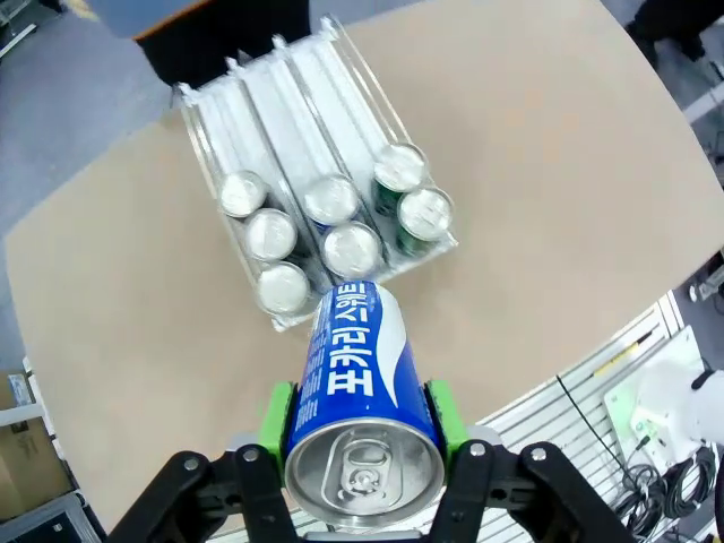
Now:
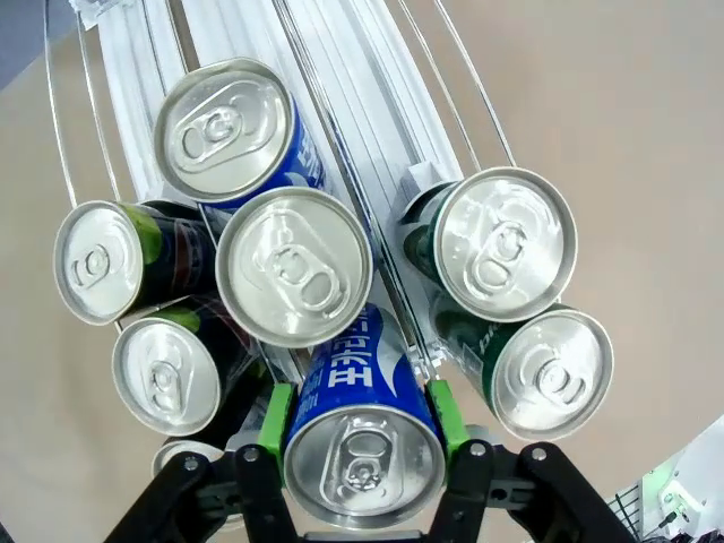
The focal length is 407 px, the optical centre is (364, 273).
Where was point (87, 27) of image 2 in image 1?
[190, 105]
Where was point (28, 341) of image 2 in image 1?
[145, 292]
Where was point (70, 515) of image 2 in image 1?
[152, 432]
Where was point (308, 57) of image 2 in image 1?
[321, 122]
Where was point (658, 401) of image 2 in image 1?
[567, 301]
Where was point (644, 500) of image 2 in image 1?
[617, 430]
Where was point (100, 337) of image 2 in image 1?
[203, 280]
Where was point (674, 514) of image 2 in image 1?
[648, 437]
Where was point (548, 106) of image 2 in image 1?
[449, 132]
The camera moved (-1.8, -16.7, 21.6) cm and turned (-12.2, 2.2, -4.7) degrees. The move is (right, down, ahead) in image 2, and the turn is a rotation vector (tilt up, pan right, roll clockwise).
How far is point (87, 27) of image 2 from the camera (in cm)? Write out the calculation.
Same point in image 1: (190, 105)
Lens distortion: too large to triangulate
Depth by eye ≈ 24.0 cm
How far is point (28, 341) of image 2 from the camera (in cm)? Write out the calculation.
Same point in image 1: (145, 292)
Lens distortion: too large to triangulate
Depth by eye ≈ 27.3 cm
